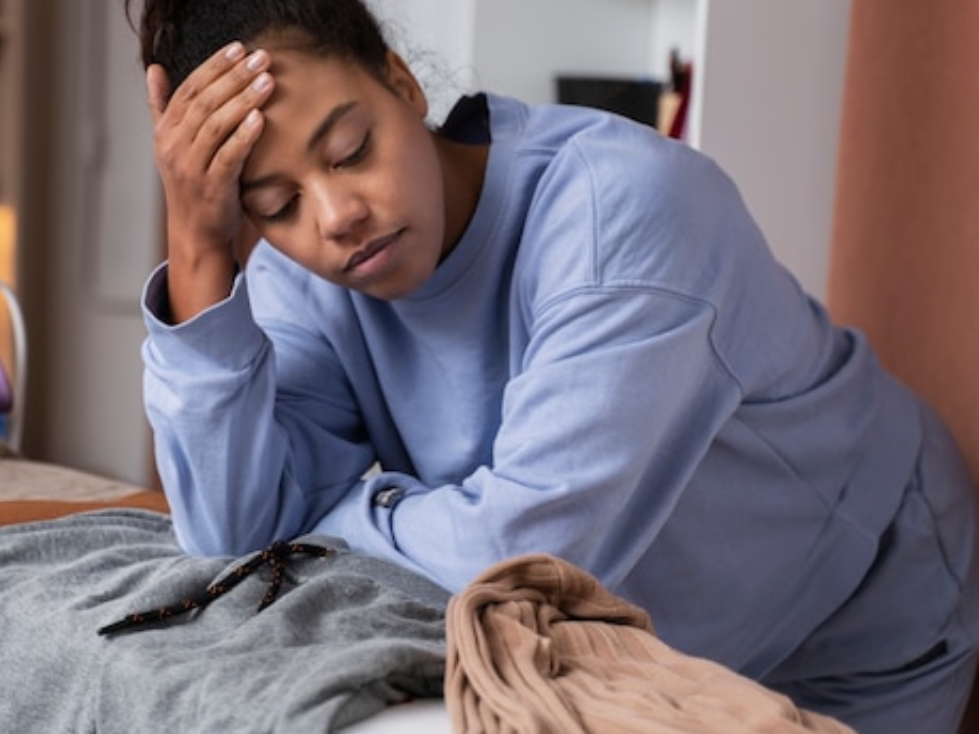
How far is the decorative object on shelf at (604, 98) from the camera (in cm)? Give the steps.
Edges: (555, 88), (659, 104)
Actual size ≈ 14.3 cm
Size in pixels = sqrt((659 - 555)^2 + (104 - 88)^2) = 105 px
Focal length ≈ 1940 px
Distance from the camera = focal length * actual size / size in pixels = 1940 * 14.3 / 105 = 264.2 cm
